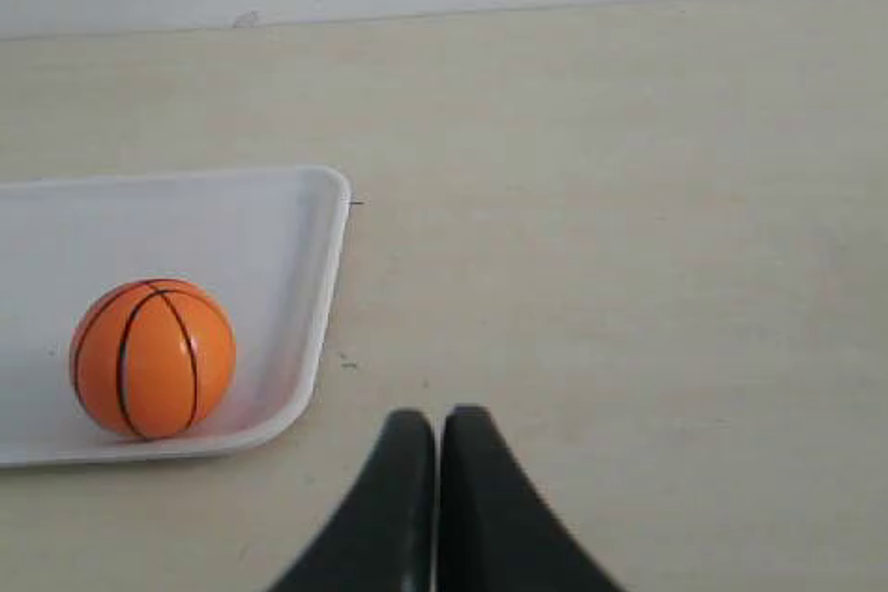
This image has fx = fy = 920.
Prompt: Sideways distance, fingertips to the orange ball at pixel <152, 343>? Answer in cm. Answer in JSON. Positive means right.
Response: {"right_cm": -10.0}

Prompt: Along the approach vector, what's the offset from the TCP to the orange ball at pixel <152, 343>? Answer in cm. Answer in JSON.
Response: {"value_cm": 19.3}

